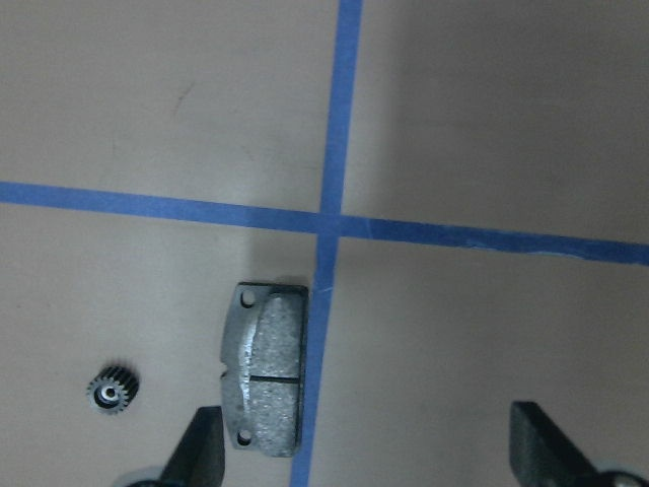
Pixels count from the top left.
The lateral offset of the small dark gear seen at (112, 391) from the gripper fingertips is 12 centimeters to the left.
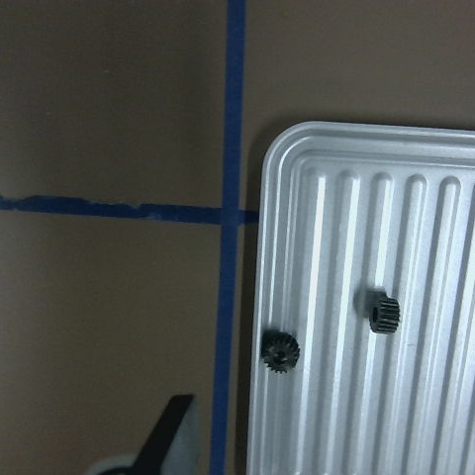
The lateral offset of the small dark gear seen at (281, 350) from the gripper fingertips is 2 centimeters to the left.
